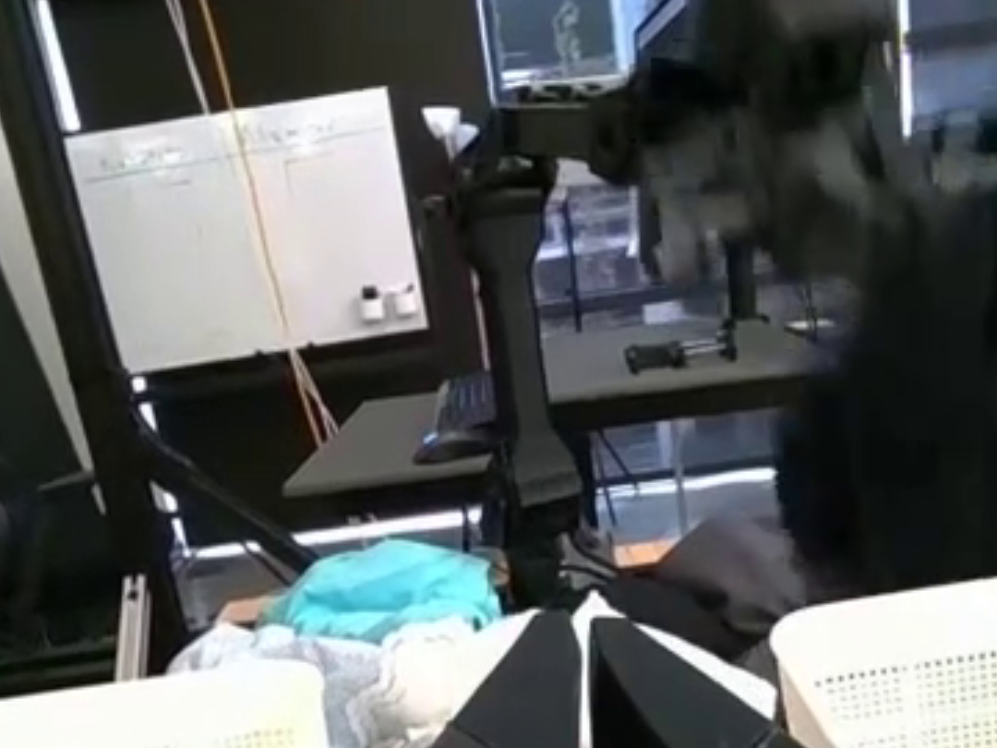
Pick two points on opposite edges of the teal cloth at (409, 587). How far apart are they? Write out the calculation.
True size ~ 20.0 cm
Endpoints: (265, 607), (487, 577)
Size in pixels = sqrt((487 - 265)**2 + (607 - 577)**2) = 224 px
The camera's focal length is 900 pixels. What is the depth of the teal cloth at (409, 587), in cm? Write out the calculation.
Depth = focal length * true size / size in pixels = 900 * 20.0 / 224 = 80.4 cm
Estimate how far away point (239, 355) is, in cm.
349.2
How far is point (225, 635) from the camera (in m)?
0.735
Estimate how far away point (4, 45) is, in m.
0.672
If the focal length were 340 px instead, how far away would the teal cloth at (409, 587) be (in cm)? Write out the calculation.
Depth = focal length * true size / size in pixels = 340 * 20.0 / 224 = 30.4 cm
